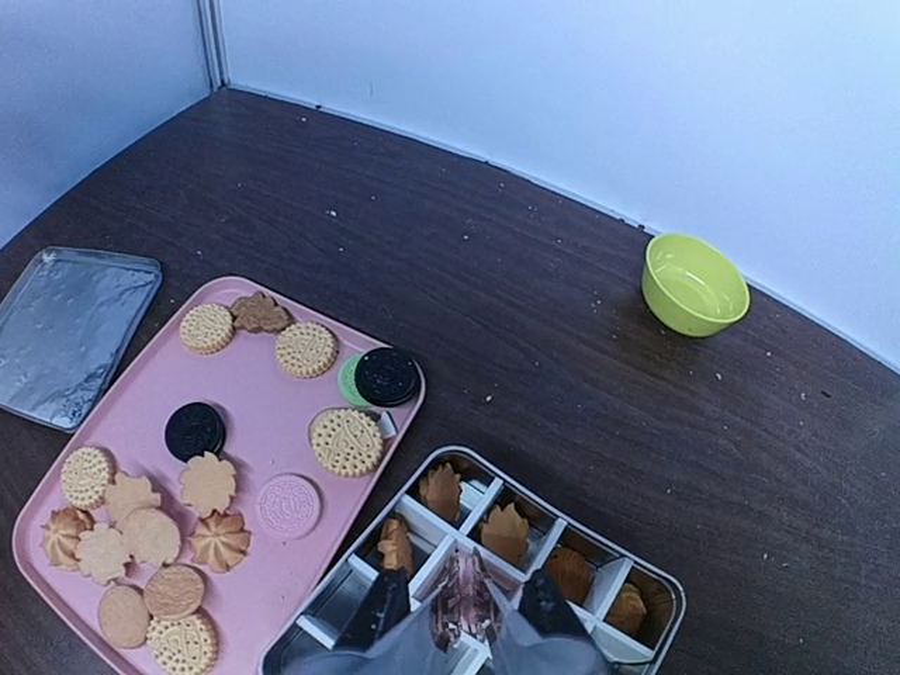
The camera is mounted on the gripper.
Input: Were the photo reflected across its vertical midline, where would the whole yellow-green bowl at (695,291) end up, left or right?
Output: left
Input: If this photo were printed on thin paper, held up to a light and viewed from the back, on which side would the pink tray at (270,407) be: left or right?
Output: right
